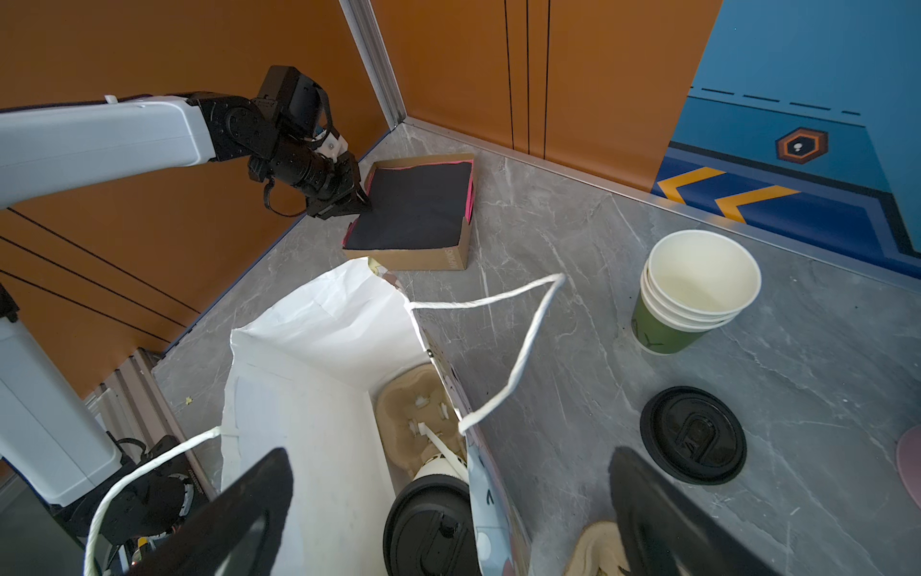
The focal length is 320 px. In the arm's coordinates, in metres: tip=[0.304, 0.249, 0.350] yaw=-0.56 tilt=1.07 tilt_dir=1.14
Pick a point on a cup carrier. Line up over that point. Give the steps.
Cup carrier: pixel (409, 409)
Where the gripper would land: (486, 484)
Gap right in the picture: about -0.127 m
Gap up in the picture: about 0.094 m
Picture right, in the arm's axes = (cos(yaw), sin(yaw)) = (cos(-0.56), sin(-0.56)) = (0.847, -0.531)
Picture up, in the arm's axes = (-sin(yaw), cos(yaw)) = (0.531, 0.847)
Move = gap right * picture right + gap up * picture up = -0.127 * (0.847, -0.531) + 0.094 * (0.531, 0.847) = (-0.058, 0.147) m
Goal = tip + move = (0.304, 0.249) + (-0.058, 0.147) = (0.246, 0.396) m
Distance to move = sqrt((-0.058)^2 + 0.147^2) = 0.158 m
Already lined up (within 0.02 m)? 0.158 >= 0.02, so no
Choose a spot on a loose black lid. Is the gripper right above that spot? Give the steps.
Loose black lid: pixel (693, 434)
Where the gripper would land: (486, 484)
Gap right in the picture: about 0.187 m
Gap up in the picture: about 0.054 m
Picture right, in the arm's axes = (cos(yaw), sin(yaw)) = (cos(-0.56), sin(-0.56)) = (0.847, -0.531)
Picture up, in the arm's axes = (-sin(yaw), cos(yaw)) = (0.531, 0.847)
Move = gap right * picture right + gap up * picture up = 0.187 * (0.847, -0.531) + 0.054 * (0.531, 0.847) = (0.187, -0.054) m
Goal = tip + move = (0.304, 0.249) + (0.187, -0.054) = (0.491, 0.195) m
Distance to move = sqrt(0.187^2 + (-0.054)^2) = 0.195 m
Lined up (within 0.02 m)? 0.195 >= 0.02, so no
